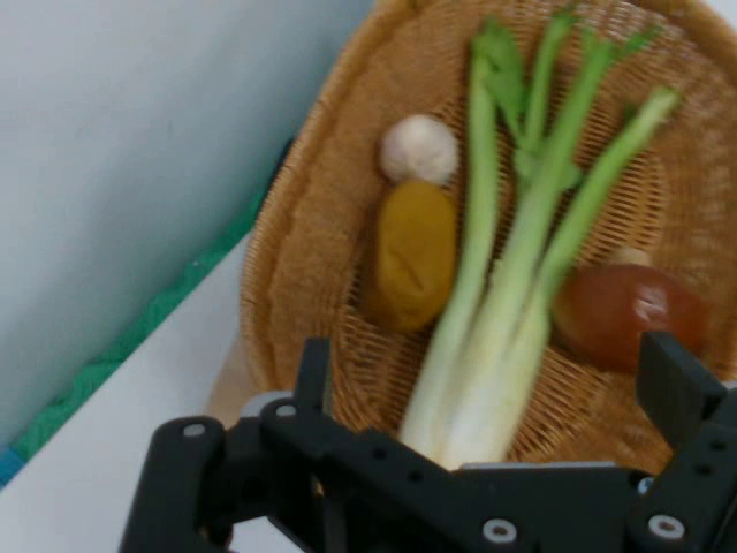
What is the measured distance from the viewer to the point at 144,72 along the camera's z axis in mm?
533

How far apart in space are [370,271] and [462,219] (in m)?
0.084

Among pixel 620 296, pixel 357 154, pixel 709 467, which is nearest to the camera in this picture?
pixel 709 467

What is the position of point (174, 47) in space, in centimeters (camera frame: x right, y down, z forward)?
(-15.1, -17.7, 54.4)

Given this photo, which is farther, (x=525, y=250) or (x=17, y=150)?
(x=17, y=150)

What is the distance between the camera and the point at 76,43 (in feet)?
1.548

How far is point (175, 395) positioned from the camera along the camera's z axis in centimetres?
43.9

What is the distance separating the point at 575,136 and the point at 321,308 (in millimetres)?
194

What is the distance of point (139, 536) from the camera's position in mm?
101

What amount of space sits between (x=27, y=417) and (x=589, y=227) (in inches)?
21.16

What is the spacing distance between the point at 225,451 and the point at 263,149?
61.3 cm

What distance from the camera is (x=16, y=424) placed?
2.148ft

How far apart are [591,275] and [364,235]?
0.148m

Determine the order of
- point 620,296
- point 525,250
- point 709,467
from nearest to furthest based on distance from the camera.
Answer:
point 709,467
point 620,296
point 525,250

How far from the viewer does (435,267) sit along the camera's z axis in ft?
1.291

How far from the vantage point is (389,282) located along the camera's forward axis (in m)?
0.387

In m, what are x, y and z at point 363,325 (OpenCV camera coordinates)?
(-0.004, 0.031, 0.429)

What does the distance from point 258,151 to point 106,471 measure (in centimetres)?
38.2

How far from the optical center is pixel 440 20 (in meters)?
0.460

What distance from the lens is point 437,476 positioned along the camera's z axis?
0.107 meters

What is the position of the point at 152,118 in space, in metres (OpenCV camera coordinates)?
(-0.175, -0.128, 0.568)

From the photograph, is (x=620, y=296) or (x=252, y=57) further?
(x=252, y=57)

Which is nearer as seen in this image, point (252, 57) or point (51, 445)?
point (51, 445)
